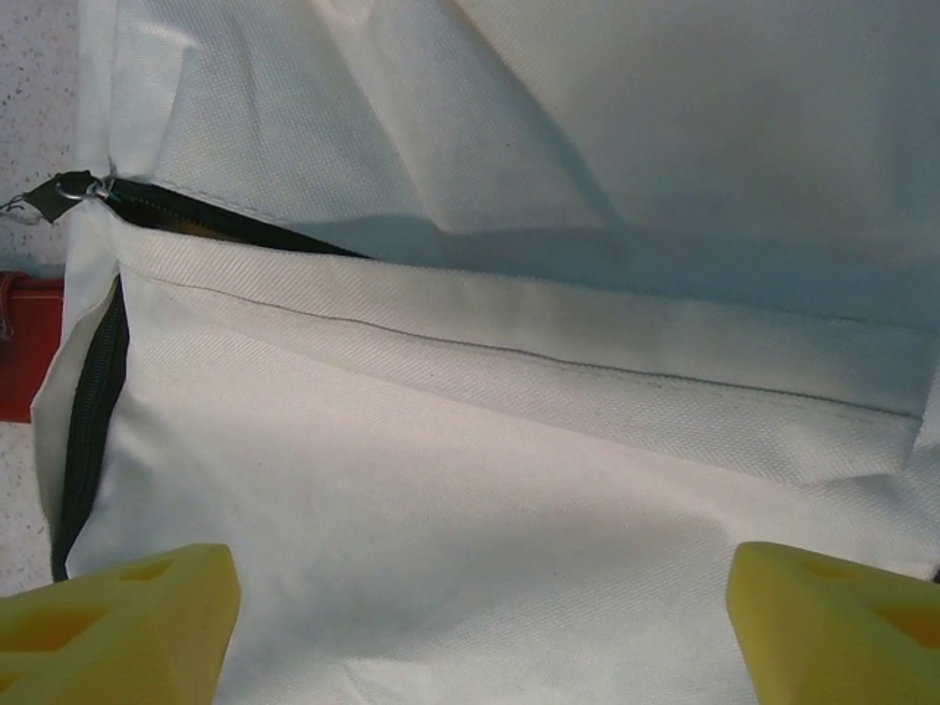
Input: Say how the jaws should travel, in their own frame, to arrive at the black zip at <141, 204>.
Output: I'd say 92 mm left, 41 mm up and 89 mm forward.
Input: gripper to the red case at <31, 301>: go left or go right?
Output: I'm going with left.
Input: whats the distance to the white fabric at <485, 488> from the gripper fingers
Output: 99 mm.
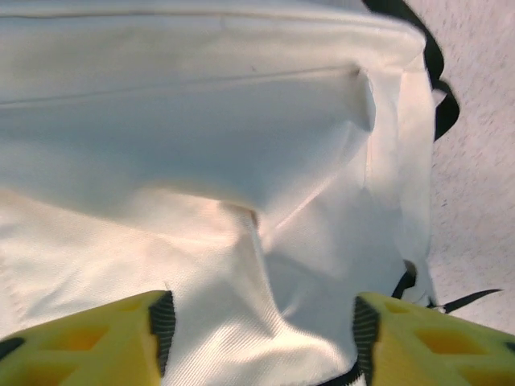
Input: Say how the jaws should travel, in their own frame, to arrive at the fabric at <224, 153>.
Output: I'd say 21 mm left, 16 mm up and 89 mm forward.
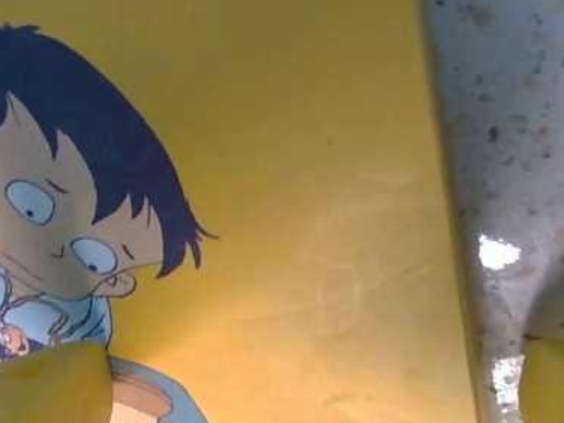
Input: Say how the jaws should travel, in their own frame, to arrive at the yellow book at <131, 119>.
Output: I'd say 26 mm left, 40 mm up and 8 mm forward.
